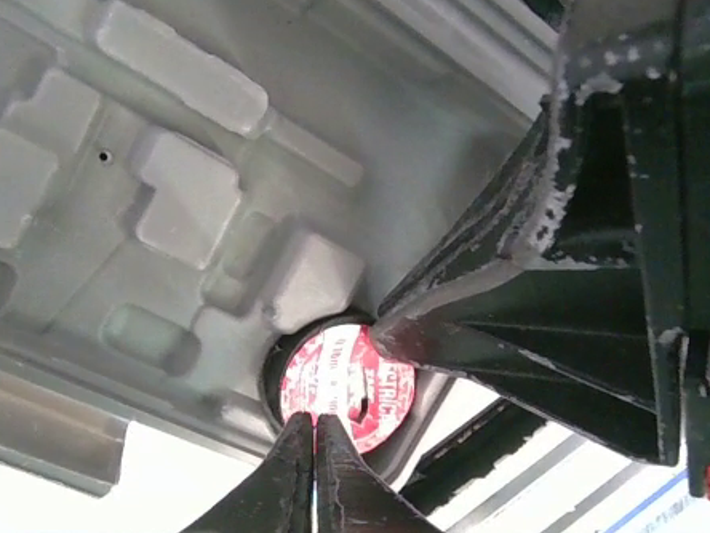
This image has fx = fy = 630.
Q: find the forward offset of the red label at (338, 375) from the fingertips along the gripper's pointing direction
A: Approx. 2.7 cm
